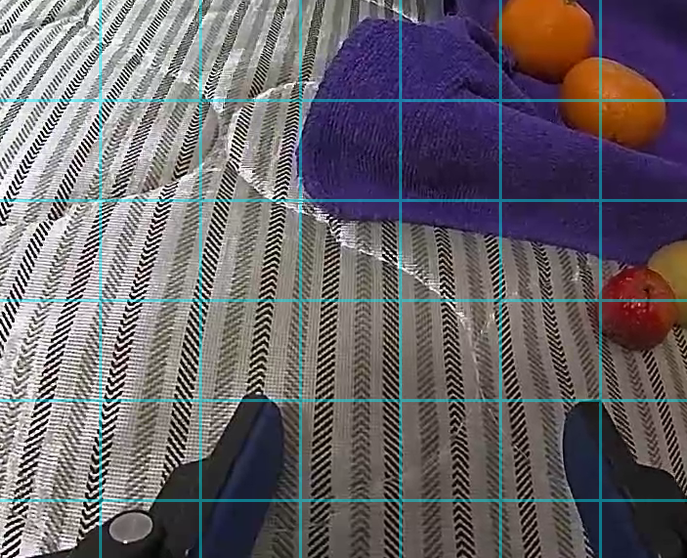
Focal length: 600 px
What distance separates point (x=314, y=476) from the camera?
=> 12.3 centimeters
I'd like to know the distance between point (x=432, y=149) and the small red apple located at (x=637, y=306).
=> 7.1 centimeters
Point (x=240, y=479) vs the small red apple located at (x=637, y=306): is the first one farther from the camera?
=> no
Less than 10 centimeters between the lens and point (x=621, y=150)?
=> no
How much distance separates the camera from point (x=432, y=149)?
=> 15.5 centimeters
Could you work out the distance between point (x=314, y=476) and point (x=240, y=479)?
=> 3.2 centimeters
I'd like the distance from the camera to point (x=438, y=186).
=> 16.3 centimeters
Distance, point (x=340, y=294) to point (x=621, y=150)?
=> 8.9 centimeters
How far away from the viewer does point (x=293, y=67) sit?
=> 21.2 centimeters
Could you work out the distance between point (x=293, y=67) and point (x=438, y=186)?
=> 8.4 centimeters
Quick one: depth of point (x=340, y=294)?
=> 15.4 centimeters
